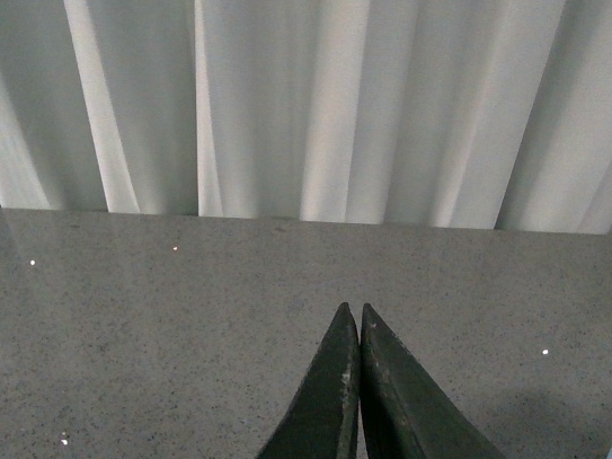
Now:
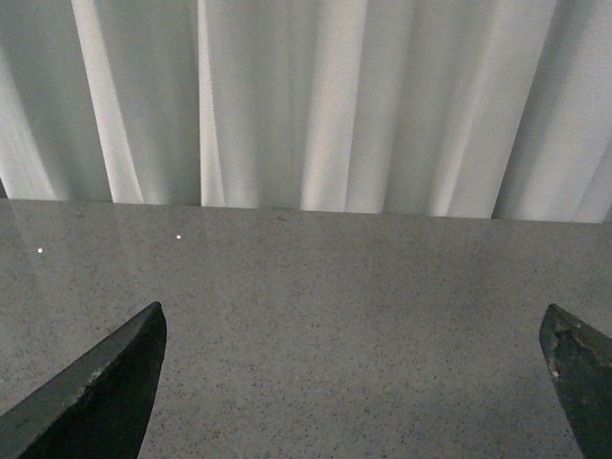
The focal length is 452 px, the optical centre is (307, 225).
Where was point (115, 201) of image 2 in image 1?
[111, 210]
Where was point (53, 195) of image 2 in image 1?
[47, 204]
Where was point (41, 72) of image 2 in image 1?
[34, 79]
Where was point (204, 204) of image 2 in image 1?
[201, 214]
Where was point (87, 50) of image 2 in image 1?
[81, 57]
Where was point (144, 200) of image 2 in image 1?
[140, 209]
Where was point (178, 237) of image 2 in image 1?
[175, 248]
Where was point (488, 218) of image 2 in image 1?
[491, 229]
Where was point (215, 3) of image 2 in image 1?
[213, 10]
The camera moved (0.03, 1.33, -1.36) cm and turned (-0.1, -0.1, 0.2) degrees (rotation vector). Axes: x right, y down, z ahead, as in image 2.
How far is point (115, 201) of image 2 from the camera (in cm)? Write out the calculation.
In image 1: (111, 210)
Lens distortion: small
Without the rotation = (111, 210) rotated by (0.1, 0.1, -0.2) degrees = (112, 210)
Parallax in y = 210 - 201 = 9 px, too small to triangulate
Estimated depth: about 66.7 cm
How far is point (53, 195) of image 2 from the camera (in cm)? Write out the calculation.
In image 1: (47, 204)
Lens distortion: small
Without the rotation = (47, 204) rotated by (0.1, 0.1, -0.2) degrees = (48, 204)
Parallax in y = 204 - 195 = 9 px, too small to triangulate
Estimated depth: about 66.6 cm
